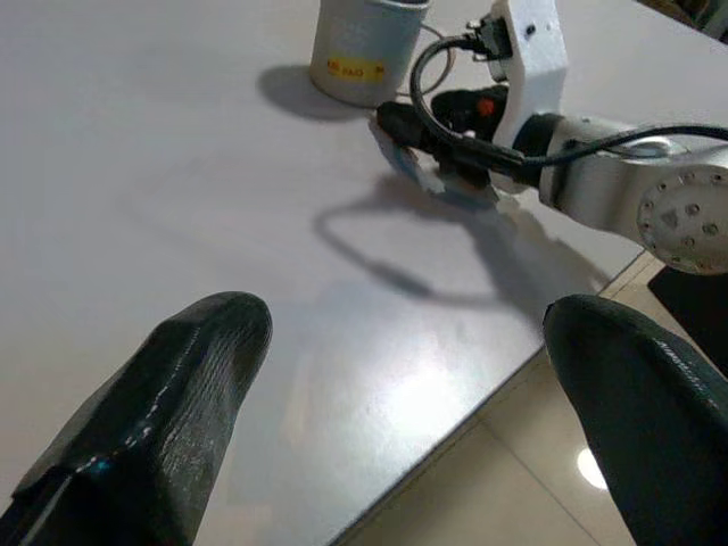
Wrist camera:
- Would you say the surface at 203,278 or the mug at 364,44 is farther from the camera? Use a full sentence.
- Comparing the surface at 203,278 with the mug at 364,44, the object at greater depth is the mug at 364,44.
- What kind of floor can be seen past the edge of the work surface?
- It is a shiny floor of light beige tiles.
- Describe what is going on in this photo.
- Two dark gripper fingers reach in from the bottom corners over a pale, smooth surface. Further away, another robot arm with a black cable holds its dark gripper close to a grey cylindrical container with a yellow label. A tiled floor shows past the edge of the surface.
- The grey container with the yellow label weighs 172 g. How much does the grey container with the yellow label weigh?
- 172 g
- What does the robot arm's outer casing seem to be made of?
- It seems to be made mostly of silver-coloured metal.
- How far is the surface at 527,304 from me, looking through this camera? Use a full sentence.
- The surface at 527,304 is at a depth of 261 mm.
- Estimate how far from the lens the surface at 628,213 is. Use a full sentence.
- The image puts the surface at 628,213 at a depth of 243 mm.
